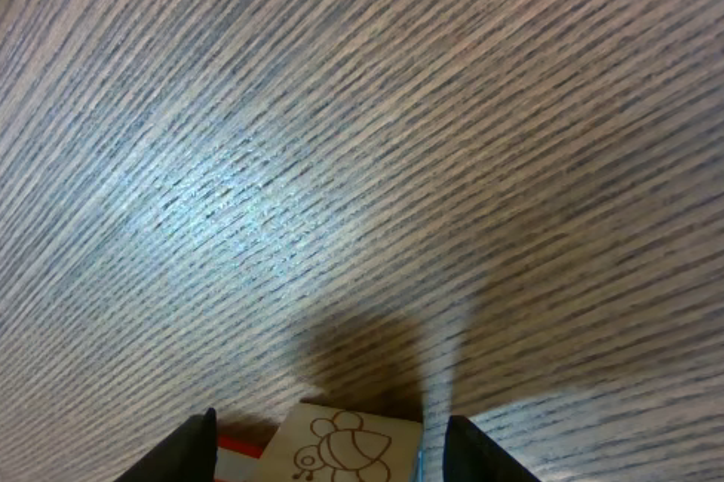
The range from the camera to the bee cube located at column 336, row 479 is 0.09 m.
